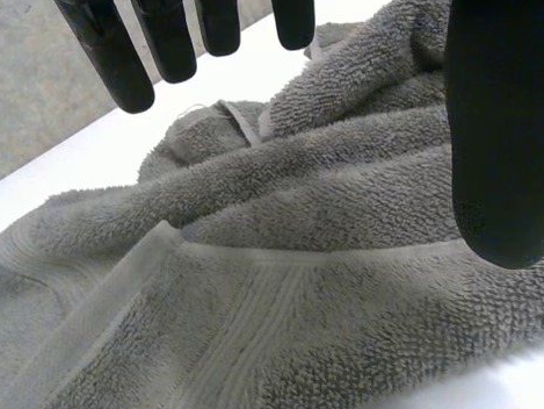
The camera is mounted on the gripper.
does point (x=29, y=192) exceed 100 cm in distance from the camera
Nope
